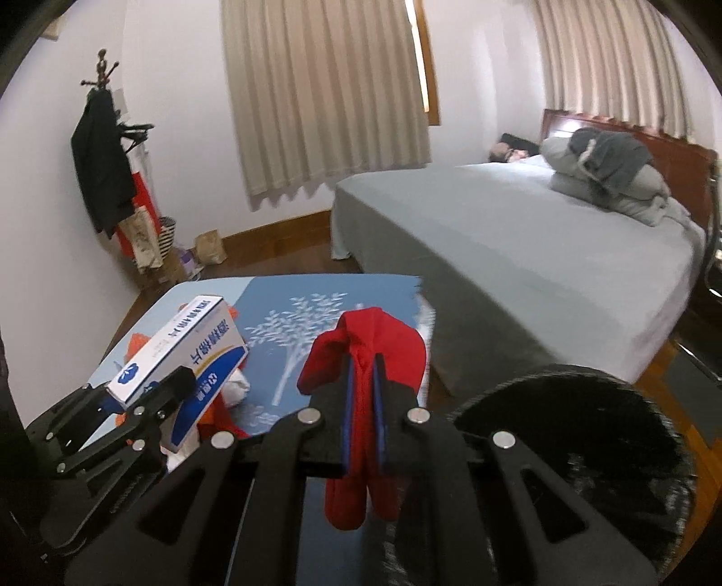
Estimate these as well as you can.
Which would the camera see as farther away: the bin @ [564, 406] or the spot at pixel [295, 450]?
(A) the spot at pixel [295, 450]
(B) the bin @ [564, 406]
(B) the bin @ [564, 406]
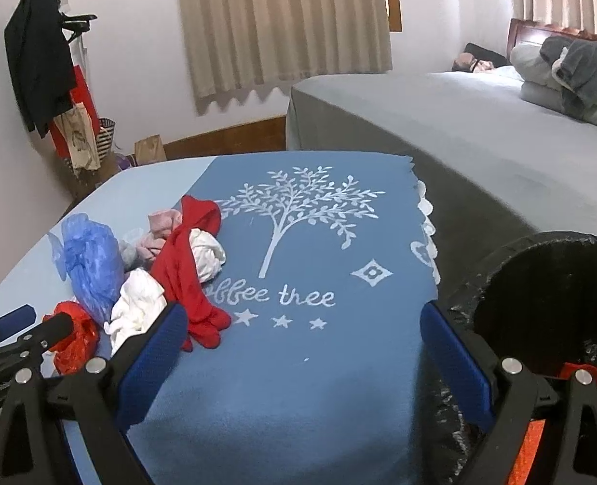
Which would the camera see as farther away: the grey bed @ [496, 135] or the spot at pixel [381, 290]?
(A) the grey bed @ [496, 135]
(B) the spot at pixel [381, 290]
(A) the grey bed @ [496, 135]
